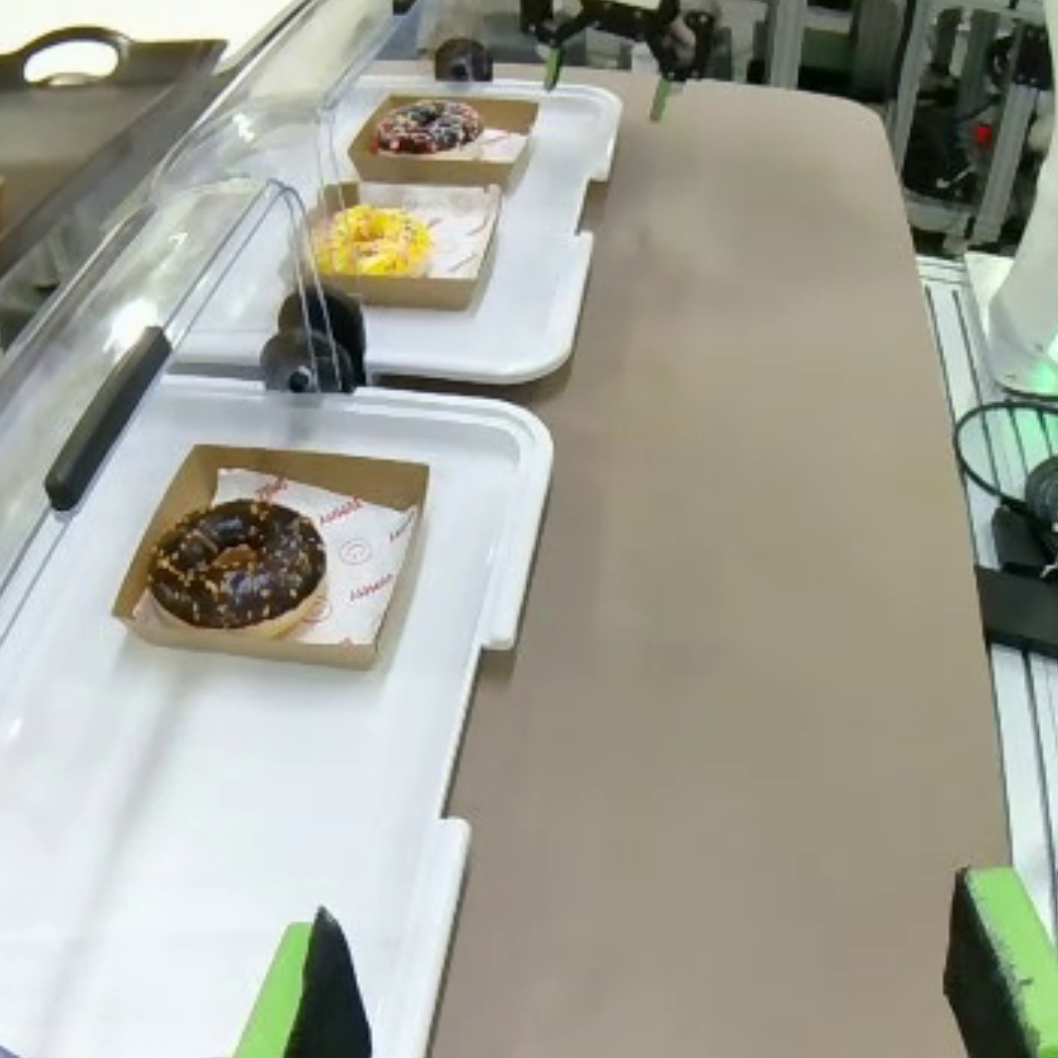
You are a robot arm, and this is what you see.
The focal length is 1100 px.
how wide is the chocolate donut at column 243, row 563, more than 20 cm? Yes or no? no
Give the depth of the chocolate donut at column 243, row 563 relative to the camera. about 55.2 cm
